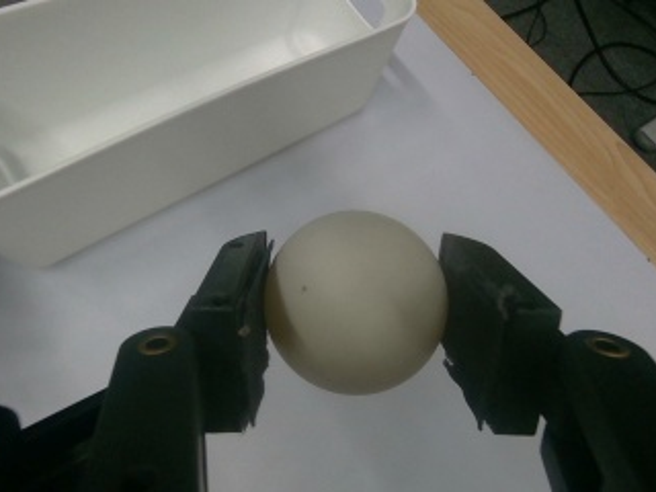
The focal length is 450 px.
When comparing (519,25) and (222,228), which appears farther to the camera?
(519,25)

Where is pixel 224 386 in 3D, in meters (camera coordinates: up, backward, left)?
(-0.023, -0.074, 0.017)

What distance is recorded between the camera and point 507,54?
0.427 metres

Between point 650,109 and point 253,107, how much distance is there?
4.799 ft

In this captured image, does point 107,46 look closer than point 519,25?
Yes

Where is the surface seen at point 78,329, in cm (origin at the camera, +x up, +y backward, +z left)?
(-4.9, -25.5, 14.6)

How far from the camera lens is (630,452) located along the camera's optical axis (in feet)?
0.164

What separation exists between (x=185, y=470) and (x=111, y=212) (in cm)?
23.0

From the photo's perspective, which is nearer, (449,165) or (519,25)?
(449,165)

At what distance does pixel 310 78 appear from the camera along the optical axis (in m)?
0.254

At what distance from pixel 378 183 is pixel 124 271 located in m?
0.183

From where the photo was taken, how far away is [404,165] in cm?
33.7

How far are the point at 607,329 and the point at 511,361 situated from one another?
297 millimetres

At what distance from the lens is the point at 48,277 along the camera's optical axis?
0.261 meters

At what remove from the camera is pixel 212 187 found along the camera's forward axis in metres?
0.302

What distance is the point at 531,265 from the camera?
1.068 ft

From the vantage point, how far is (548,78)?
42.4cm

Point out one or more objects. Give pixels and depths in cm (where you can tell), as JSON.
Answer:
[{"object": "cream-white ball", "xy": [353, 300]}, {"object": "white table sheet", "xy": [29, 308], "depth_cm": 25.3}]
